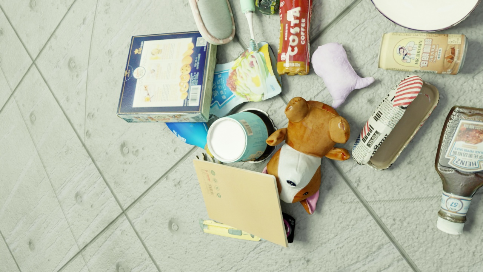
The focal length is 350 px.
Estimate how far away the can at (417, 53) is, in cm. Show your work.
Endpoints: (379, 51), (465, 54)
True size ≈ 13.3 cm
Apparent size = √((465 - 379)² + (54 - 51)²) = 86 px
Depth = focal length × true size / apparent size = 350 × 13.3 / 86 = 54.1 cm
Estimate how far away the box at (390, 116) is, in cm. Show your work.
Endpoints: (426, 82), (363, 164)
True size ≈ 16.5 cm
Apparent size = √((426 - 363)² + (164 - 82)²) = 103 px
Depth = focal length × true size / apparent size = 350 × 16.5 / 103 = 56.1 cm
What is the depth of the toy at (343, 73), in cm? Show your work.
Endpoints: (318, 46), (351, 92)
True size ≈ 9.7 cm
Apparent size = √((351 - 318)² + (92 - 46)²) = 57 px
Depth = focal length × true size / apparent size = 350 × 9.7 / 57 = 59.6 cm
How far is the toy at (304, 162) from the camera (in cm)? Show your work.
Endpoints: (332, 108), (280, 199)
True size ≈ 18.3 cm
Apparent size = √((332 - 280)² + (199 - 108)²) = 105 px
Depth = focal length × true size / apparent size = 350 × 18.3 / 105 = 61.0 cm
